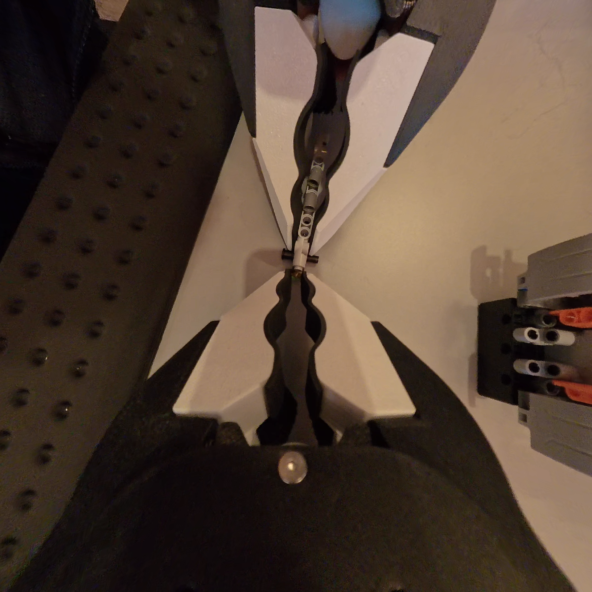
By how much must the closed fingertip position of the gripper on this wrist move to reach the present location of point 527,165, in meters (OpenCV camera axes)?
(0.165, -0.078, 0.025)

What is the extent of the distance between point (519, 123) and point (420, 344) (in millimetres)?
182

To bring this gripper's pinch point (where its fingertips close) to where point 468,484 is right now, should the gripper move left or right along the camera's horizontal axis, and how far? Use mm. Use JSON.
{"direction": "right", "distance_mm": 35}

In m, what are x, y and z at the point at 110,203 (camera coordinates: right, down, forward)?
(-0.112, -0.055, 0.149)

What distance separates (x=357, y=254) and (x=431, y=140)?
4.09 inches

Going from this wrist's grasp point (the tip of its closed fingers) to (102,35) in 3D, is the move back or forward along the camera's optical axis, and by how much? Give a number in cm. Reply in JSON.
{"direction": "forward", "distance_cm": 2.7}

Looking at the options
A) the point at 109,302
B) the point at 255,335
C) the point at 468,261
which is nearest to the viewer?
the point at 255,335

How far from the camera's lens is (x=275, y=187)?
12.7cm

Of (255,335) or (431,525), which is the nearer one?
(431,525)

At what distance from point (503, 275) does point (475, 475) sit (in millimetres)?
159

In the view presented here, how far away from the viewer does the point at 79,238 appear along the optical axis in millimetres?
145

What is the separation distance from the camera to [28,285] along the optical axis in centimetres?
14.0

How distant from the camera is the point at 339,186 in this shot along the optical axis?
0.120 metres

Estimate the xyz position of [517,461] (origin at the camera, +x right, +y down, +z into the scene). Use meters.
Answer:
(0.129, 0.096, 0.145)

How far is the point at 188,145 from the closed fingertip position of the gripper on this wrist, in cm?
10.6

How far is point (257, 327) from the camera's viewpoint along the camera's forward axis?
90mm

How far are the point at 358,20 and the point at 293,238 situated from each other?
93 mm

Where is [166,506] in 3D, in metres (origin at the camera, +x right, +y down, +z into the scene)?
(-0.023, 0.037, 0.044)

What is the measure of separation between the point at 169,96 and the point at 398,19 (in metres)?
0.145

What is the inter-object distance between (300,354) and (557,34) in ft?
1.051

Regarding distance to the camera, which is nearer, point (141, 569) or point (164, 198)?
point (141, 569)

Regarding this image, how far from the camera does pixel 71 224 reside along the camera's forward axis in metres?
0.147

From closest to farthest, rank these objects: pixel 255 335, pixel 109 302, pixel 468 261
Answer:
pixel 255 335, pixel 109 302, pixel 468 261

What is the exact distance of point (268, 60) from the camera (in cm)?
9.6

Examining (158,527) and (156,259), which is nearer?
(158,527)

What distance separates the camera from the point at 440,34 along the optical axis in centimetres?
8.3

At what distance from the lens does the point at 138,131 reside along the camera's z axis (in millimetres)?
157
